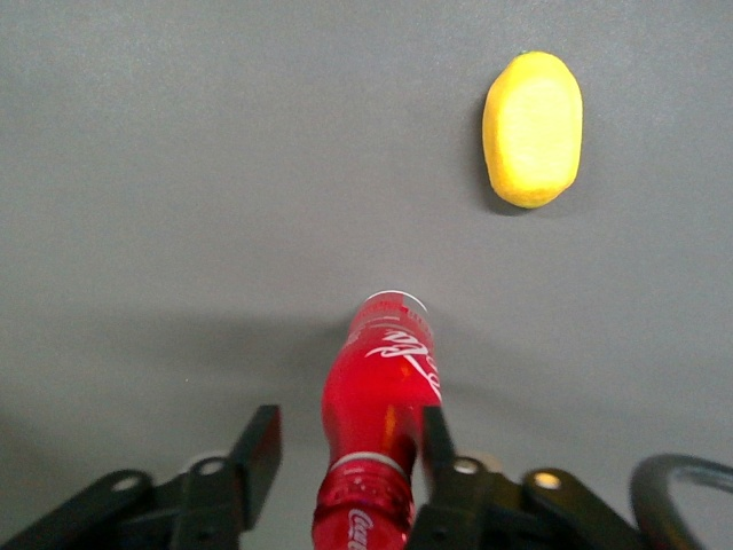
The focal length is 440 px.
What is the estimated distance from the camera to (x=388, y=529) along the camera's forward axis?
0.370 ft

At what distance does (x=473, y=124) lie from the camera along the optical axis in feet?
0.880

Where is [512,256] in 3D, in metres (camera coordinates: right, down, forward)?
(0.090, -0.012, 0.282)

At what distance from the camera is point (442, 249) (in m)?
0.284

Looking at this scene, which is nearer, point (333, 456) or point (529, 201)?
point (333, 456)

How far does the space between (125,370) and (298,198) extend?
0.584ft

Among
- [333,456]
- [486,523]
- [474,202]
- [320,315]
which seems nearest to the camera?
[486,523]

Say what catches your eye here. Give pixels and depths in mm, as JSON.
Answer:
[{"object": "small slim red coke bottle", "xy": [378, 408], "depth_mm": 151}]

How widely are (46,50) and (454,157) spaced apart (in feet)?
0.870

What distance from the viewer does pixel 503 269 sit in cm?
28.4

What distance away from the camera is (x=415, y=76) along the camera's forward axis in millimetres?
265

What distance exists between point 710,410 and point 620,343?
0.259 ft

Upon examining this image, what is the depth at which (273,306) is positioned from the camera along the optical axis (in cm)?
29.9

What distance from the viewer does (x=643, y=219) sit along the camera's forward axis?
273mm

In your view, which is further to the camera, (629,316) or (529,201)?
(629,316)

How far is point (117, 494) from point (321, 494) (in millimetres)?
53

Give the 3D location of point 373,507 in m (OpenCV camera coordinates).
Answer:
(0.000, 0.061, 0.115)

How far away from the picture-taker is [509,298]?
0.287 meters
